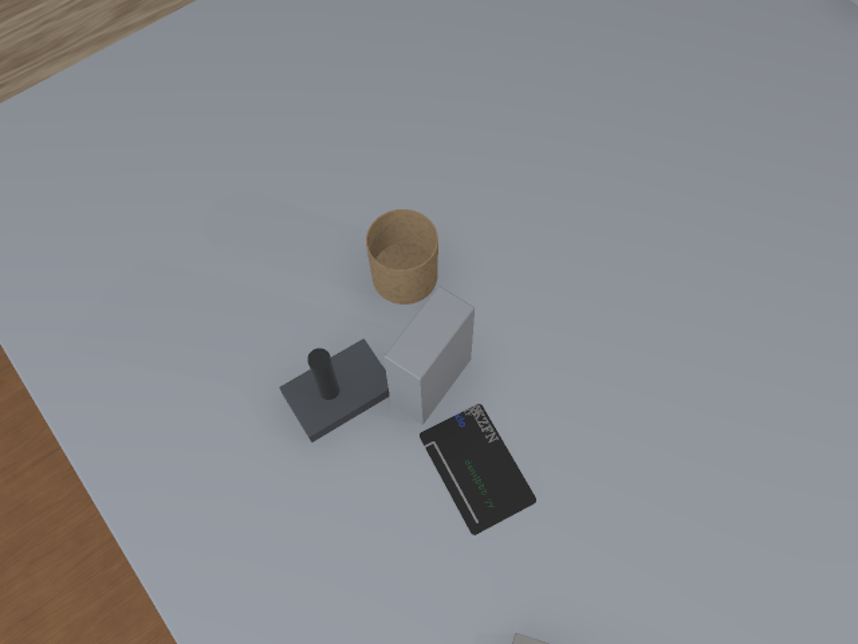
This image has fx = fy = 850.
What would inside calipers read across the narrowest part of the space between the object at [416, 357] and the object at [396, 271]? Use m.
0.04
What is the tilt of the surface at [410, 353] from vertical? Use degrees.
90
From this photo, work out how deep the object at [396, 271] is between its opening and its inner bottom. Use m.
0.05
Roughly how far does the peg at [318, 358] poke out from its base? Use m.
0.06
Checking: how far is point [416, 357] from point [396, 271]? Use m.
0.10
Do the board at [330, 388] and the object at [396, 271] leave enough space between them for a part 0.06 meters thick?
No.
